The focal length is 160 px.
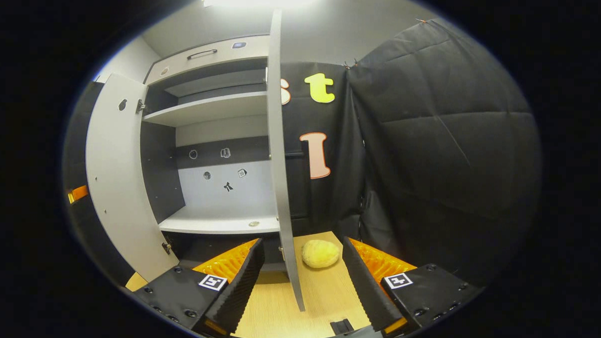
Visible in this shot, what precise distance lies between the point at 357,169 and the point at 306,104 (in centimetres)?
56.6

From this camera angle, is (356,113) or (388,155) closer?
(388,155)

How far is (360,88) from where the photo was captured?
2.705ft

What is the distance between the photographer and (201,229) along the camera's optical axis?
426 millimetres

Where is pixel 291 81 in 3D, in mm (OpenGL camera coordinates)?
(-59, 627, -881)

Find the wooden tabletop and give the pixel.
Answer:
(327, 300)

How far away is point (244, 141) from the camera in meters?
0.64

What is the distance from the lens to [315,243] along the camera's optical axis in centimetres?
68.6

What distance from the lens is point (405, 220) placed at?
0.67 meters

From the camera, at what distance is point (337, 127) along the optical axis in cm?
96.9

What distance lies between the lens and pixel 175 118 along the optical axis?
16.24 inches

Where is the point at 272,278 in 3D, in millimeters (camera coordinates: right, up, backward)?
(-131, -574, -575)

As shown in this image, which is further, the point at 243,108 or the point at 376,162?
the point at 376,162

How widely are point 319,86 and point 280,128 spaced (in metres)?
0.94

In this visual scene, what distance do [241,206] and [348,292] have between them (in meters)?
0.62

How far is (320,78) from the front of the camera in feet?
2.98

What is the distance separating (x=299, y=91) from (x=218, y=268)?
102.8 centimetres

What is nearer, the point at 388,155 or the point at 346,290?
the point at 346,290
